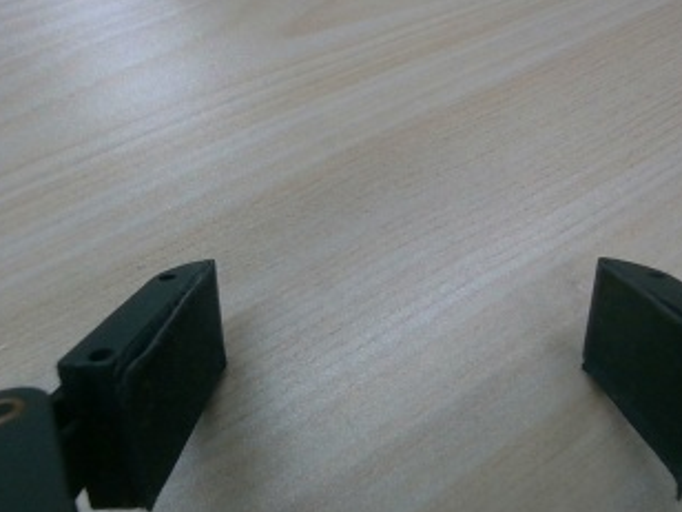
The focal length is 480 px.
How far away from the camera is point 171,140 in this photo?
0.137 metres

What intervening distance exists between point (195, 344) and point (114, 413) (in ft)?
0.065

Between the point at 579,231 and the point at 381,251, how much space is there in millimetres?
50

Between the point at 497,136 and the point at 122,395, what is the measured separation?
114mm

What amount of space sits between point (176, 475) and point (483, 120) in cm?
11.7

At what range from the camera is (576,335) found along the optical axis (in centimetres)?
10.5

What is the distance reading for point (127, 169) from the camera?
133mm

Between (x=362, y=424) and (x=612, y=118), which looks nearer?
(x=362, y=424)

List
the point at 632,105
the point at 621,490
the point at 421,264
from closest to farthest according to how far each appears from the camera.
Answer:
the point at 621,490, the point at 421,264, the point at 632,105

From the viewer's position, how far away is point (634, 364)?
0.076 meters

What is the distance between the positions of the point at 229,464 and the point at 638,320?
0.079m

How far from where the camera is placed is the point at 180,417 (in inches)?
2.97

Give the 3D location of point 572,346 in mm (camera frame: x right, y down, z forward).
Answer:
(51, 20, 104)

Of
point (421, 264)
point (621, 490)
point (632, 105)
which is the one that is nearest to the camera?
point (621, 490)

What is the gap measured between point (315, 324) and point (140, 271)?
1.76 inches

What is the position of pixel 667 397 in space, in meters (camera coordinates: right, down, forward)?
(0.049, 0.021, 0.069)

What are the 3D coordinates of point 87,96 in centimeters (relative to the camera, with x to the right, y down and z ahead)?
(-7.5, -4.8, 14.7)

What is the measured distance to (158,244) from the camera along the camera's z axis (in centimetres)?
12.1

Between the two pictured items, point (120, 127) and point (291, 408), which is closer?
point (291, 408)

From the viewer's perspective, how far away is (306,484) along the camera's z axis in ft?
0.307

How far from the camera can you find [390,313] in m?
0.110

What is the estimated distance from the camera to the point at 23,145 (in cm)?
13.8

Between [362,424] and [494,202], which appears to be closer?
[362,424]
